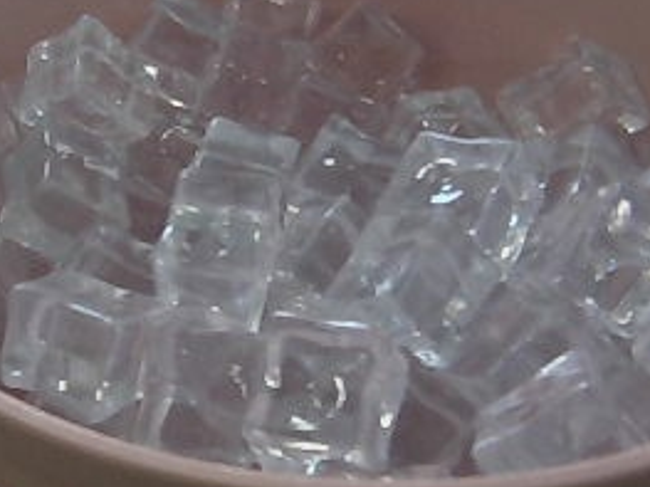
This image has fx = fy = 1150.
Checking: how far is point x=376, y=300 from my camera right now? The camera is 221 millimetres from point x=376, y=300.
camera to point x=72, y=339 distance pls The depth is 191 millimetres.
Distance, point x=399, y=194 to point x=129, y=352? That's roughly 82 millimetres.
How far into the scene is point x=381, y=100, counting from the camera? Looks like 290 millimetres.
